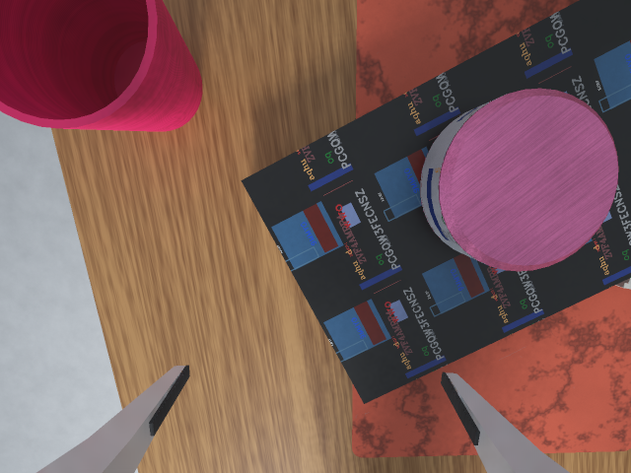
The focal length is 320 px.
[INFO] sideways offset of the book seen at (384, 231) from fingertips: right by 39 mm
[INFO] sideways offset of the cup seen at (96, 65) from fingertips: left by 118 mm
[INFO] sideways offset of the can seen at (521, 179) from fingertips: right by 94 mm
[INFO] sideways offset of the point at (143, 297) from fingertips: left by 114 mm
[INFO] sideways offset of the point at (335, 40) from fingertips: right by 11 mm
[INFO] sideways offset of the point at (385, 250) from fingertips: right by 40 mm
